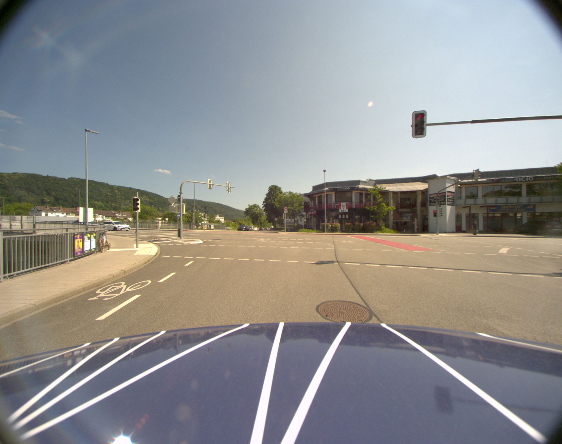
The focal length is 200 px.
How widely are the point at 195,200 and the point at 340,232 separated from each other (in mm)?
27049

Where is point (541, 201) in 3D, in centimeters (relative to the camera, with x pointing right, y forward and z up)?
(3382, 2572, 289)

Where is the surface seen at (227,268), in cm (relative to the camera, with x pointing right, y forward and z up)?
(-201, 725, -161)

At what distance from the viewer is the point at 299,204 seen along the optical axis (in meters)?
35.9

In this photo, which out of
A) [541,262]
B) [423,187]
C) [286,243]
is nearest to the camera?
[541,262]

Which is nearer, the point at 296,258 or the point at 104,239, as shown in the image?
the point at 296,258

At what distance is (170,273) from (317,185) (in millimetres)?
33958

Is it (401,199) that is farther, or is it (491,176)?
(401,199)

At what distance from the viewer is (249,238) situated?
19463mm

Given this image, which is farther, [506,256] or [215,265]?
[506,256]

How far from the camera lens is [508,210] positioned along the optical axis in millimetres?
26662

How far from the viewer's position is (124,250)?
11697mm

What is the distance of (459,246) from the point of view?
12403 millimetres

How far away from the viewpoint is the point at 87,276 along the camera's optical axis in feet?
19.4

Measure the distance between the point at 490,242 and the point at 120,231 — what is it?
131 feet

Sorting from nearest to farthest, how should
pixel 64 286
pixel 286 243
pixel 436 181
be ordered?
pixel 64 286
pixel 286 243
pixel 436 181

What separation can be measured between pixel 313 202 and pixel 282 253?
37812 millimetres

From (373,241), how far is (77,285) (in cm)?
1664

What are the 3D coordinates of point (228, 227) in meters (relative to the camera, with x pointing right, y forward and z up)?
(-12.39, 45.72, -0.89)

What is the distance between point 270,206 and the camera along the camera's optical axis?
169 ft

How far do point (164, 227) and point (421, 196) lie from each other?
152 ft

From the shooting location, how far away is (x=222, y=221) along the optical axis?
4946 cm

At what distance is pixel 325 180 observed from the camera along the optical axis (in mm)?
29308
